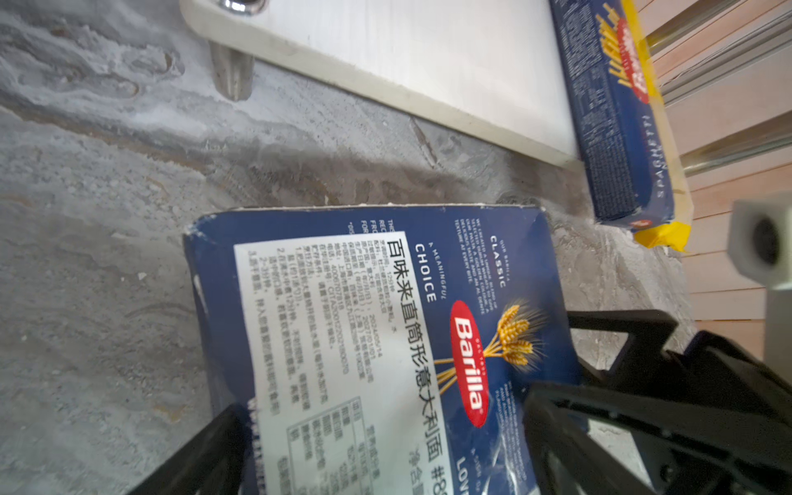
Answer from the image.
For the tool to point directly at the box seen at x=385, y=342, does it move up or down in the camera picture? Answer: Up.
Could you estimate how far the box seen at x=385, y=342 is from the camera (cm)? Answer: 10.1 centimetres.
